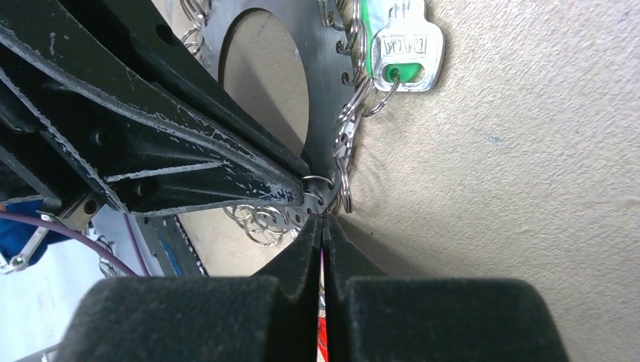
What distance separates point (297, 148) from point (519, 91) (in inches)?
3.89

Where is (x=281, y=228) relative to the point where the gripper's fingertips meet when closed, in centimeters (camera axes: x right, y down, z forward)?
(-2.3, 0.8, 3.5)

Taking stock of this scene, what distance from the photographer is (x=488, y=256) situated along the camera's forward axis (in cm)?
10.1

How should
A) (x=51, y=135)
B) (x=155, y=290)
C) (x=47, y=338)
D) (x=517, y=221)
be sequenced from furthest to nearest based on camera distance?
(x=47, y=338) > (x=51, y=135) > (x=517, y=221) > (x=155, y=290)

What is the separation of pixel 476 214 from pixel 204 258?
26.0 centimetres

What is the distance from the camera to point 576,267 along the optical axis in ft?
0.28

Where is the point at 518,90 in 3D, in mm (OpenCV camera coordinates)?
(50, -25, 85)

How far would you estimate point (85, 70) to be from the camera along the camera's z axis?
0.323 ft

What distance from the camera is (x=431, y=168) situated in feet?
0.36

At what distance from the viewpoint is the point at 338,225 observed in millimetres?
125

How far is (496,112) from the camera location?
0.09 meters

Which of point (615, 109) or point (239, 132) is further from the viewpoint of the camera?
point (239, 132)

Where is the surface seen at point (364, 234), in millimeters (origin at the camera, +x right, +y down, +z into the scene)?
(16, 21, 139)

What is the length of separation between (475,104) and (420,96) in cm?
1.8

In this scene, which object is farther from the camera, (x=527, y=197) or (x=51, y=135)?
(x=51, y=135)

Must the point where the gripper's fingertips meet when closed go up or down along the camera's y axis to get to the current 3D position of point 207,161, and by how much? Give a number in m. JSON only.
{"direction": "up", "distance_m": 0.025}

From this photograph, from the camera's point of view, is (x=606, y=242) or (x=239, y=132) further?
(x=239, y=132)

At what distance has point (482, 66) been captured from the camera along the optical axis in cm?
9.0

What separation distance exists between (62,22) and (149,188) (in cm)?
7.1

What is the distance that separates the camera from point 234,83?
0.19 metres

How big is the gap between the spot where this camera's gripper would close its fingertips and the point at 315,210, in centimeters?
0.7

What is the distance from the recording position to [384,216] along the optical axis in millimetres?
129

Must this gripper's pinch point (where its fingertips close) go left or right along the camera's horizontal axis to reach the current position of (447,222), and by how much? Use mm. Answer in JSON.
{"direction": "right", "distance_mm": 42}

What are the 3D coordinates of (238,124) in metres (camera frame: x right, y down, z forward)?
(-0.034, -0.025, 0.129)

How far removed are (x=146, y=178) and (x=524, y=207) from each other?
147 mm

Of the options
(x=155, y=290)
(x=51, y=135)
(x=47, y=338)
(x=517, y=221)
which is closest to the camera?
(x=155, y=290)

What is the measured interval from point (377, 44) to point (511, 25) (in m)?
0.04
